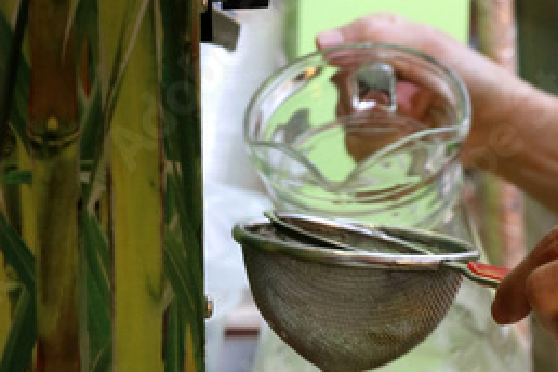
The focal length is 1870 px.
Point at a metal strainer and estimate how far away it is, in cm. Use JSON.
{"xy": [353, 286], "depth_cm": 79.5}
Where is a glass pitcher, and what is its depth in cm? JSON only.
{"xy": [379, 178], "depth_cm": 97.4}
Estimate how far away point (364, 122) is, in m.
1.058
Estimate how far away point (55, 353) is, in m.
0.687
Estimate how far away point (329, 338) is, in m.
0.834
